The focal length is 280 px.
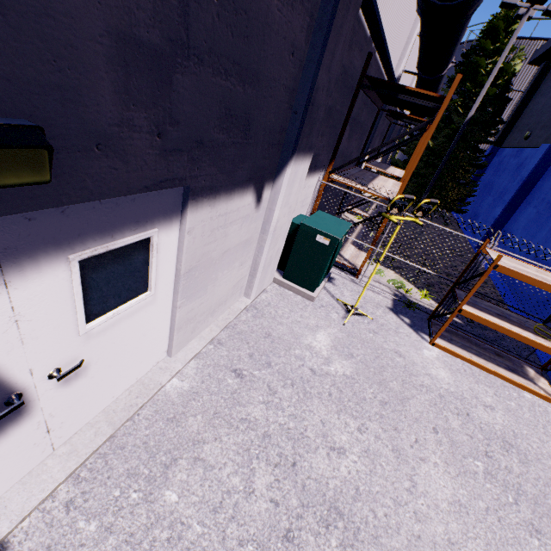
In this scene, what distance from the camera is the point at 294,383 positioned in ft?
13.8

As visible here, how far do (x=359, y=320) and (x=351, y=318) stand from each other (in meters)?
0.18

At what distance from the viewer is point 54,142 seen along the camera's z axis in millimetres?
1494

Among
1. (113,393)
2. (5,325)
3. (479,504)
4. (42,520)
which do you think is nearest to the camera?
(5,325)

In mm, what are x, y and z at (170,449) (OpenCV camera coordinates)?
(-1149, 1915, 3025)

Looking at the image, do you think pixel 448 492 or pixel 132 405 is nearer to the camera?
pixel 132 405

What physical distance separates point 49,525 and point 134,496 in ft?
2.10

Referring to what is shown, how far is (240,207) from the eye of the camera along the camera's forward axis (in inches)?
149

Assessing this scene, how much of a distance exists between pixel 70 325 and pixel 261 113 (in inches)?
114

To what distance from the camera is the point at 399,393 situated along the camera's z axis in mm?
4613

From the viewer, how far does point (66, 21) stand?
4.33ft

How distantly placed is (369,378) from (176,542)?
3.42 meters

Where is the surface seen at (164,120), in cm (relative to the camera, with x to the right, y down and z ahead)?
(-83, -116, 205)

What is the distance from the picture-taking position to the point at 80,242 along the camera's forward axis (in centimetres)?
198

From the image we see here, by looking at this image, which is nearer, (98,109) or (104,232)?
(98,109)

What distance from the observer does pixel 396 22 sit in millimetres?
6895

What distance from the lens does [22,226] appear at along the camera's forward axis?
1.61 metres

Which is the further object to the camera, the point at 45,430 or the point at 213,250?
the point at 213,250

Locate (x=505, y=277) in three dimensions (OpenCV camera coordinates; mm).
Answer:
(9110, 85, 10898)

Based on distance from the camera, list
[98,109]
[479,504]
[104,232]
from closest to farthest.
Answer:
[98,109]
[104,232]
[479,504]

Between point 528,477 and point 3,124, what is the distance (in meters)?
6.57

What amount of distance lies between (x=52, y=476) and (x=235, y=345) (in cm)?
252

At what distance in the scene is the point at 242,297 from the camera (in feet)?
18.1
